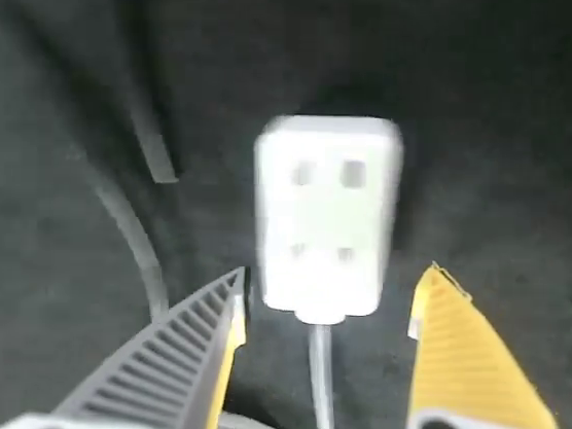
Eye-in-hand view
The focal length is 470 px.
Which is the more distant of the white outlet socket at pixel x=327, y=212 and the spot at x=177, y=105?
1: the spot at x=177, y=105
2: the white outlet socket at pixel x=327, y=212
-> 1
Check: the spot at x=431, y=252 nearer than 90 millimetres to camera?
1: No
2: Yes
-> 1
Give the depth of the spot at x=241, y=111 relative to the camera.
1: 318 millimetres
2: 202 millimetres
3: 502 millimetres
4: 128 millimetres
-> 4
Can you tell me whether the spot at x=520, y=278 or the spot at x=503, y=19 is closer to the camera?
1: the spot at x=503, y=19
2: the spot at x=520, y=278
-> 1
